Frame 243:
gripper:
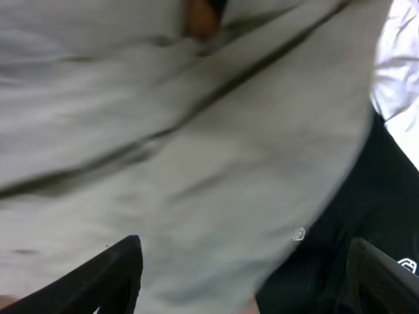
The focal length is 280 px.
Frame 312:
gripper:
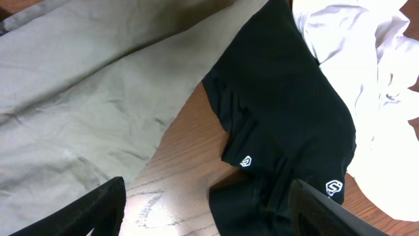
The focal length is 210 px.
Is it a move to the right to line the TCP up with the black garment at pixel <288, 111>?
Yes.
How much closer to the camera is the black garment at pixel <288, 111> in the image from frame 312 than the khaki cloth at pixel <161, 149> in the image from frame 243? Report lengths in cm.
6.7 centimetres.
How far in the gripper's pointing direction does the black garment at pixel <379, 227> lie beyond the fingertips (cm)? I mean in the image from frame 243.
16.1 centimetres.
